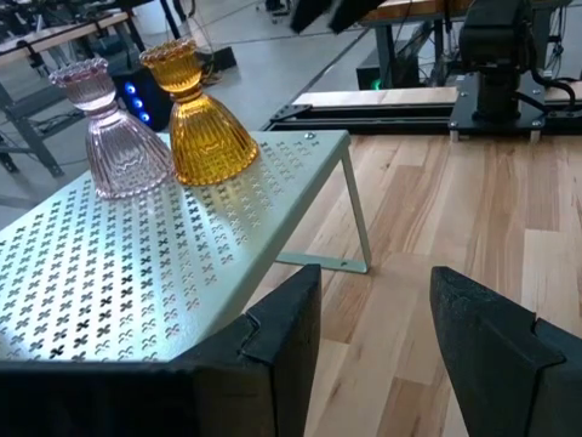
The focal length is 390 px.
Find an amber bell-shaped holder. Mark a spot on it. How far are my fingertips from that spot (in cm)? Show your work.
Where the fingertips would meet: pixel (377, 290), depth ≈ 11.0 cm
Amber bell-shaped holder: pixel (212, 143), depth ≈ 28.8 cm
Forward = object depth - fingertip depth = 28.8 - 11.0 = 17.8 cm
Right of the fingertips ≈ -10.4 cm
Down from the fingertips ≈ -7.6 cm
Total distance = √(forward² + right² + down²) = √(17.8² + (-10.4)² + (-7.6)²) = 22.0 cm
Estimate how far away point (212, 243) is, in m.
0.233
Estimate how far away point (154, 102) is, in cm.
318.9
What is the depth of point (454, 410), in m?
0.280
